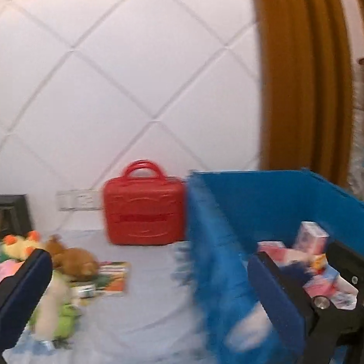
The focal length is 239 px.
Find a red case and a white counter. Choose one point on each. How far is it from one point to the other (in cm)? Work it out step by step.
Red case: pixel (145, 210), depth ≈ 78.9 cm
White counter: pixel (118, 340), depth ≈ 46.0 cm
Gap in the image plane ≈ 27.7 cm
Depth gap = 78.9 - 46.0 = 32.9 cm
Distance = √(gap in the image plane² + depth gap²) = √(27.7² + 32.9²) = 43.0 cm
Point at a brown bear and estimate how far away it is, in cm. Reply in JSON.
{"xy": [73, 260], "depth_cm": 62.6}
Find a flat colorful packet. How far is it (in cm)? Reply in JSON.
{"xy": [116, 276], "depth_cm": 66.6}
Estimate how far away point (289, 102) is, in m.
0.75
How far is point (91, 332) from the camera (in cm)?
47.9
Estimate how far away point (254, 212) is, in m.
0.71
